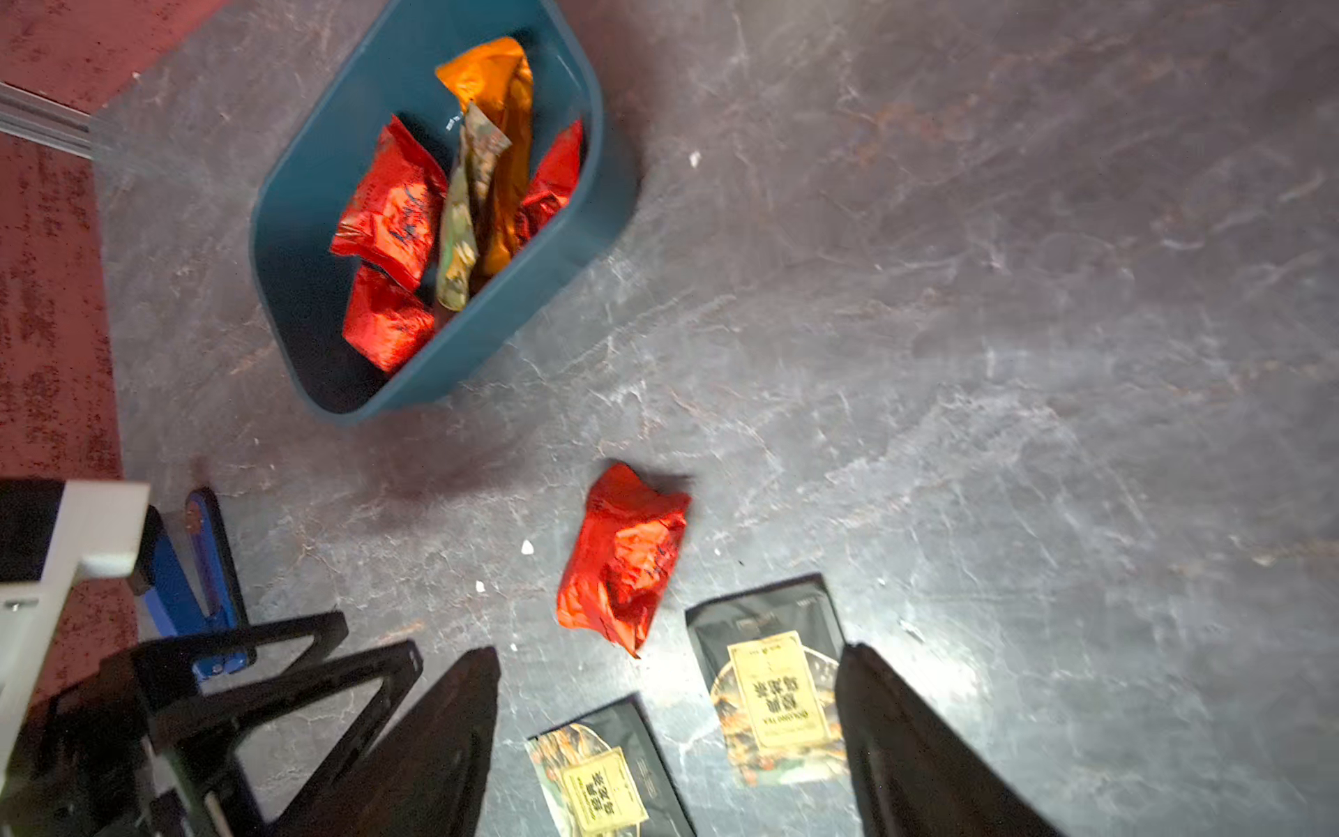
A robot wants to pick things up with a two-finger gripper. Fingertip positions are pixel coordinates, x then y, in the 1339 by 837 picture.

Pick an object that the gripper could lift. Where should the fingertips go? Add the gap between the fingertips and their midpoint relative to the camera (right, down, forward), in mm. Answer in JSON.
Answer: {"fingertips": [[568, 528], [688, 622]], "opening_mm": 85, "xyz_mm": [-20, 85, 265]}

